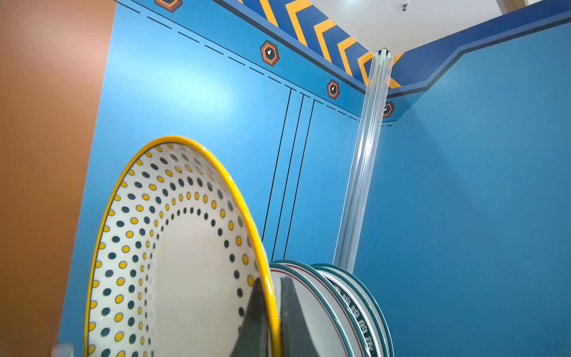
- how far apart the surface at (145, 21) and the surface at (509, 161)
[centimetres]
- About 64.7 cm
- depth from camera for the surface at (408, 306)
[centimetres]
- About 45.0 cm
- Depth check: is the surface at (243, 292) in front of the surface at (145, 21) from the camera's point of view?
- Yes
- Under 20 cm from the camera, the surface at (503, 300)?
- No
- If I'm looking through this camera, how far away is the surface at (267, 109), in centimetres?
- About 43.7 cm
